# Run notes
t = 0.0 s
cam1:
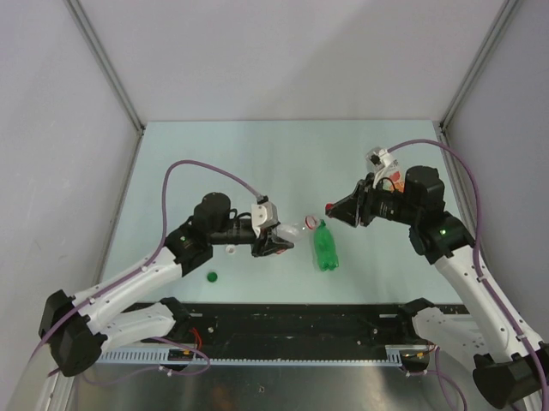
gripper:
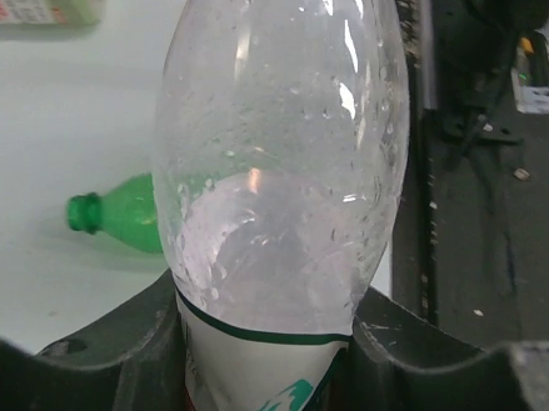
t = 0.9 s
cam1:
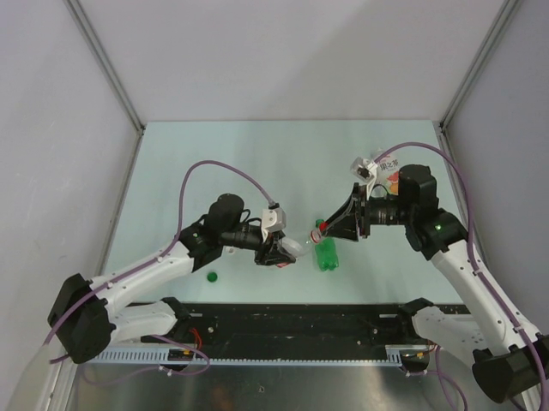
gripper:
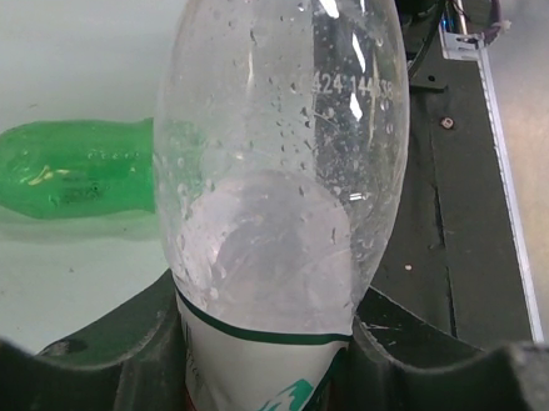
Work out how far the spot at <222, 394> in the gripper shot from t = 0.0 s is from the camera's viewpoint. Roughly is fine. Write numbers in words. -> Nine centimetres.
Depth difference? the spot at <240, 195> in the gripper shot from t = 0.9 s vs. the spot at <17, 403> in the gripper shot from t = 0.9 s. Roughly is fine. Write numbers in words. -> Four centimetres.
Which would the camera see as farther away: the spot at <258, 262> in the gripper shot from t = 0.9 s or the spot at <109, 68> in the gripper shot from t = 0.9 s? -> The spot at <109, 68> in the gripper shot from t = 0.9 s.
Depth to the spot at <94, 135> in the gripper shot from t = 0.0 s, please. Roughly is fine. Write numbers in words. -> Forty-three centimetres.
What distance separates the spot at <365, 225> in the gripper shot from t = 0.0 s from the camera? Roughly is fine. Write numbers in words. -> Eight centimetres.
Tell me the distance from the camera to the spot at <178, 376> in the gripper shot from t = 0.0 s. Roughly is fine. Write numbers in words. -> Ten centimetres.
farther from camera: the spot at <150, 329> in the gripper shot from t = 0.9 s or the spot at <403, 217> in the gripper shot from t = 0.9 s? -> The spot at <403, 217> in the gripper shot from t = 0.9 s.
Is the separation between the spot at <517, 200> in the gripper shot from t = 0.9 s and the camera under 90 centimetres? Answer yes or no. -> Yes.
